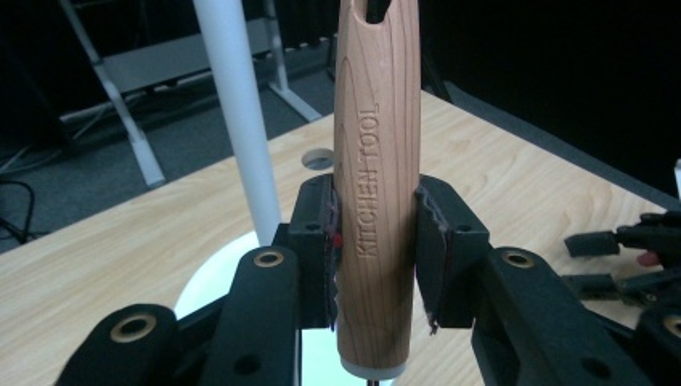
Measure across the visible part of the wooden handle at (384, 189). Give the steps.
Physical size: about 2.2 cm
Edges: (336, 189), (415, 189)
Size in the image = 415 - 336 = 79 px
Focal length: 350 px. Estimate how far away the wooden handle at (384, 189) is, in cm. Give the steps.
Distance from the camera = focal length * physical size / size in the image = 350 * 2.2 / 79 = 9.7 cm
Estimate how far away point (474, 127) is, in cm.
51.6
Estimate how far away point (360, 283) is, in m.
0.097
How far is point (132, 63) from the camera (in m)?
1.323
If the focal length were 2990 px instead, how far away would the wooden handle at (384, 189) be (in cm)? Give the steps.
Distance from the camera = focal length * physical size / size in the image = 2990 * 2.2 / 79 = 83.3 cm
